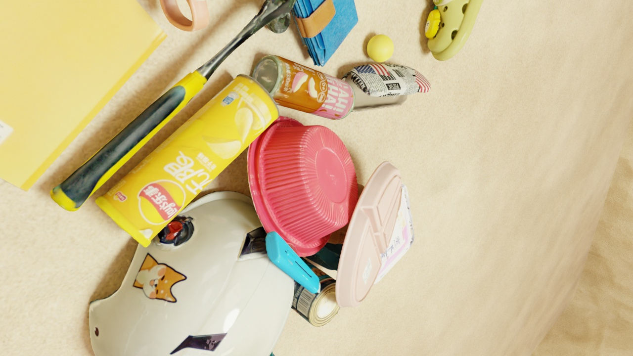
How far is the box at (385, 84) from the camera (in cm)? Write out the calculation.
Edge pixels: (352, 90), (428, 80)
Real size across the line of sight ~ 11.6 cm
Apparent size = sqrt((428 - 352)**2 + (90 - 80)**2) = 77 px
Focal length ~ 450 px
Distance from the camera = focal length * real size / apparent size = 450 * 11.6 / 77 = 67.8 cm
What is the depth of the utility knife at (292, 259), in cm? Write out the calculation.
Edge pixels: (265, 237), (318, 293)
Real size across the line of sight ~ 9.5 cm
Apparent size = sqrt((318 - 265)**2 + (293 - 237)**2) = 77 px
Distance from the camera = focal length * real size / apparent size = 450 * 9.5 / 77 = 55.5 cm
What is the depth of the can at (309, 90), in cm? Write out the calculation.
Edge pixels: (252, 71), (352, 109)
Real size across the line of sight ~ 14.0 cm
Apparent size = sqrt((352 - 252)**2 + (109 - 71)**2) = 107 px
Distance from the camera = focal length * real size / apparent size = 450 * 14.0 / 107 = 58.9 cm
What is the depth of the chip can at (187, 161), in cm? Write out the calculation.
Edge pixels: (119, 226), (260, 85)
Real size across the line of sight ~ 22.2 cm
Apparent size = sqrt((260 - 119)**2 + (226 - 85)**2) = 199 px
Distance from the camera = focal length * real size / apparent size = 450 * 22.2 / 199 = 50.2 cm
